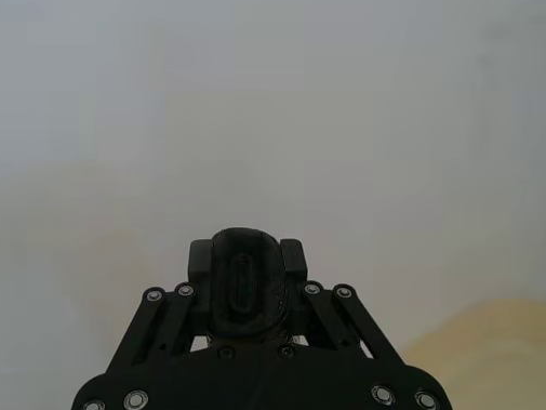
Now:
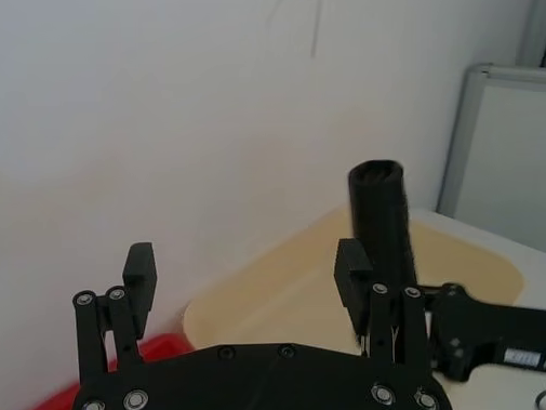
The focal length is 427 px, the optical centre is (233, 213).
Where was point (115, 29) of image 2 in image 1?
[387, 125]
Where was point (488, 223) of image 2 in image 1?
out of view
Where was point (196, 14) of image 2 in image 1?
[449, 111]
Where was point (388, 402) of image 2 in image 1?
on the gripper
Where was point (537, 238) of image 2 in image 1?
out of view
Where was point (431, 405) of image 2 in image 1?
on the gripper
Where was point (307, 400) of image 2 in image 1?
on the gripper
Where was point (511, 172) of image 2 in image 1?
out of view
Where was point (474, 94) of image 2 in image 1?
out of view
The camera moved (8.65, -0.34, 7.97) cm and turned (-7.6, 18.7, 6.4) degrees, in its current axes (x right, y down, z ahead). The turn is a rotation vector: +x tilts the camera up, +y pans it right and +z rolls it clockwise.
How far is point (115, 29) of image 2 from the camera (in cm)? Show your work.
Match in image 1: (387, 125)
Lens distortion: small
Corrected for the turn = (387, 125) rotated by (7.6, -18.7, -6.4) degrees = (231, 62)
Parallax in x = 231 − 115 = 116 px
Pixels from centre = 231 − 233 = -2 px
Depth = (focal length × move right − pixels from centre × move ahead) ÷ parallax = (427 × 8.65 − (-2) × 7.97) ÷ 116 = (3693.55 − (-15.94)) ÷ 116 = 3709.49 ÷ 116 = 32.0 cm
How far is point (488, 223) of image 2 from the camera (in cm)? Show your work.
Match in image 1: out of view, so can't triangulate
Estimated depth ≈ 90.6 cm
